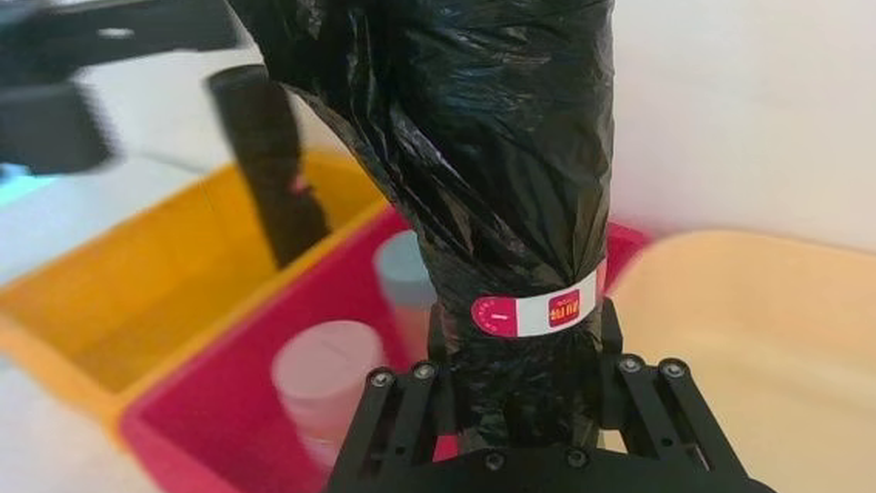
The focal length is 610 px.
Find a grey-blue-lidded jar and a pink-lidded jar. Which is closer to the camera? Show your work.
Grey-blue-lidded jar: at (404, 277), depth ≈ 33.0 cm
Pink-lidded jar: at (320, 367), depth ≈ 27.8 cm
Compare the depths: 27.8 < 33.0
Closer: pink-lidded jar
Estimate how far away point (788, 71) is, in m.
0.29
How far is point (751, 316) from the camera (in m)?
0.35
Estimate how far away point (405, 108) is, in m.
0.11
